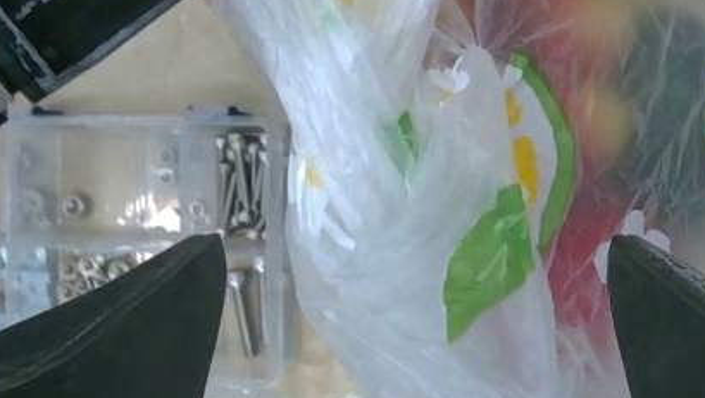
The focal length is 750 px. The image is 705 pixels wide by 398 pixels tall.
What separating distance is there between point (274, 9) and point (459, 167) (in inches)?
2.82

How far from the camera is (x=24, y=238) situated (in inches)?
17.94

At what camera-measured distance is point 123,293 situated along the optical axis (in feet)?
0.37

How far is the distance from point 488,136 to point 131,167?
28.4 centimetres

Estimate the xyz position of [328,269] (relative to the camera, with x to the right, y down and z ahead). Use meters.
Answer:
(-0.006, 0.019, 0.206)

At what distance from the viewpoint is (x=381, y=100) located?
19.8 centimetres

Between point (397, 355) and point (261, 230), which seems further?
point (261, 230)

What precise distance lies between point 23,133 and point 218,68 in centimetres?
12.8

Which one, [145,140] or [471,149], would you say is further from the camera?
[145,140]

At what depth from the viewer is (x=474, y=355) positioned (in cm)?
19.4

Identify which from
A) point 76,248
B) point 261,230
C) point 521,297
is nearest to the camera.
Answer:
point 521,297

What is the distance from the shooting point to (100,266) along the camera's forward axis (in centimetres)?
44.1

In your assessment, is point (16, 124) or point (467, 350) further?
point (16, 124)

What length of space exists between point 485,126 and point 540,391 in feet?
0.23

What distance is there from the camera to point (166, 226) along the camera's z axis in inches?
16.81

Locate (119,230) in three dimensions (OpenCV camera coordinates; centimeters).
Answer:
(-12.9, 1.6, 43.7)

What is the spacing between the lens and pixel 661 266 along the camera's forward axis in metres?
0.12

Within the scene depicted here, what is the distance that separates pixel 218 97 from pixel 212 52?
0.03 metres

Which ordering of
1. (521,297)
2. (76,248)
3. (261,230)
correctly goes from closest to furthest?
(521,297) < (261,230) < (76,248)

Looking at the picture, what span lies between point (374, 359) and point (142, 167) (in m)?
0.26

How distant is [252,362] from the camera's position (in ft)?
1.37

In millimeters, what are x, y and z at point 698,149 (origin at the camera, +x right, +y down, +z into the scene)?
(132, -19, 272)

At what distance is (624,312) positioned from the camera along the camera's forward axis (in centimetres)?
13.5
